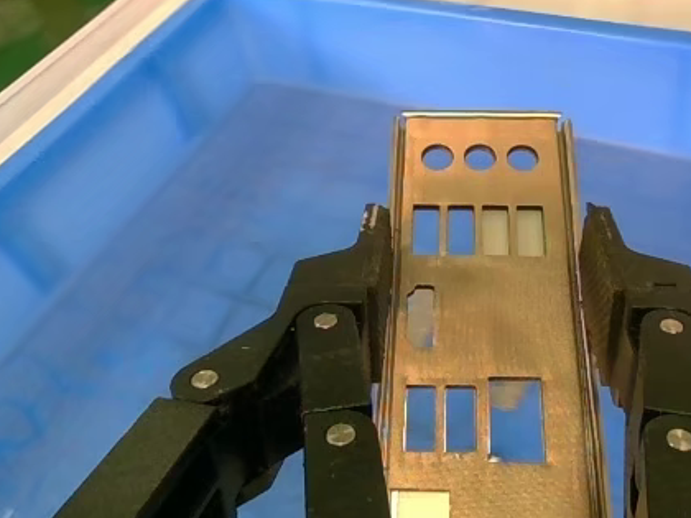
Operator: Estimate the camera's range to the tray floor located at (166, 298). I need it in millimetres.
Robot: 416
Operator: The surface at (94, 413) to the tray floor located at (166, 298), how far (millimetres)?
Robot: 70
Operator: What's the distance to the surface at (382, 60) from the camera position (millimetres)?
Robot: 457
